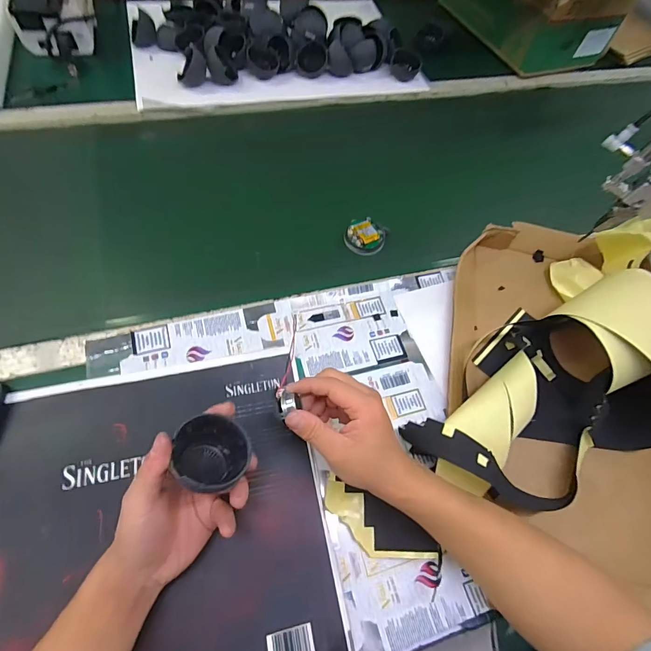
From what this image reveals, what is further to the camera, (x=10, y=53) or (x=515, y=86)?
(x=515, y=86)

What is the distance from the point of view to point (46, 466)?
363 mm

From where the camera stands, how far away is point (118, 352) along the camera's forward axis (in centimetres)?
42.5

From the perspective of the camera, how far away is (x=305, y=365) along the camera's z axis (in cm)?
44.4

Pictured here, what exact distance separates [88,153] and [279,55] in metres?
0.390

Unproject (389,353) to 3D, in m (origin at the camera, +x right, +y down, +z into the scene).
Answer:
(0.080, 0.035, 0.464)

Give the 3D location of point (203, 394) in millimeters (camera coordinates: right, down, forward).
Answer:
(-136, 77, 414)

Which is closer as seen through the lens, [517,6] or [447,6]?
[517,6]

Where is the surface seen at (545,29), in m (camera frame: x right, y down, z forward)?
(0.428, -0.576, 0.726)

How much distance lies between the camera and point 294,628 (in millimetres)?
326

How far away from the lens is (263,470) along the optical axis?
0.385m

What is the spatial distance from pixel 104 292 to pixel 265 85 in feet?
1.548

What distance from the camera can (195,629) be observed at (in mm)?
321

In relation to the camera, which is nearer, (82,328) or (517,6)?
(82,328)

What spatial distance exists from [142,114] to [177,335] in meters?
0.434

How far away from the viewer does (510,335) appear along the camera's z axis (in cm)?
47.1

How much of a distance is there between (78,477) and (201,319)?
0.657ft

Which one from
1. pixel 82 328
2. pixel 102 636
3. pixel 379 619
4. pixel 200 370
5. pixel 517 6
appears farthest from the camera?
pixel 517 6

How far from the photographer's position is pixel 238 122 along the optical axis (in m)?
0.685

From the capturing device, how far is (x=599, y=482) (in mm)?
440

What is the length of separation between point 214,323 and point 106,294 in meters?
0.290

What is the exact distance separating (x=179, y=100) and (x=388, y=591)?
76.9cm

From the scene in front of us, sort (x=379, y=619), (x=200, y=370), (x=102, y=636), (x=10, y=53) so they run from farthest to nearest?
(x=10, y=53)
(x=200, y=370)
(x=379, y=619)
(x=102, y=636)
